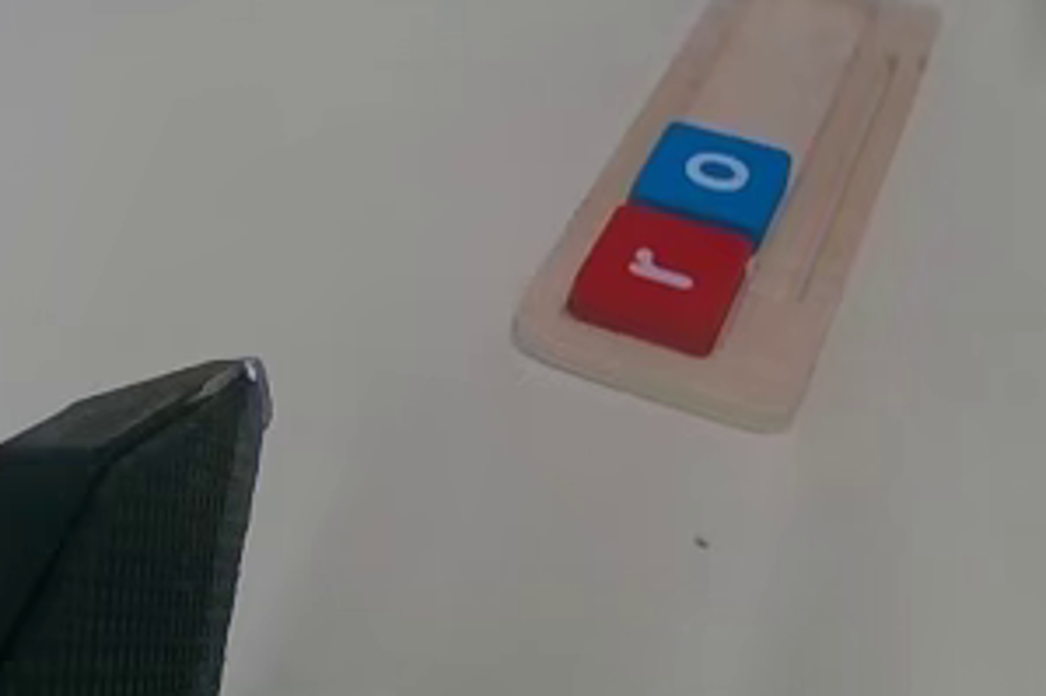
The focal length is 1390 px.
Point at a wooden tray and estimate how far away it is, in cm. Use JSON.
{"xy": [802, 61], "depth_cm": 34.4}
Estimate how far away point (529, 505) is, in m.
0.238
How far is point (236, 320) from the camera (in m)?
0.262
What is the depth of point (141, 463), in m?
0.080
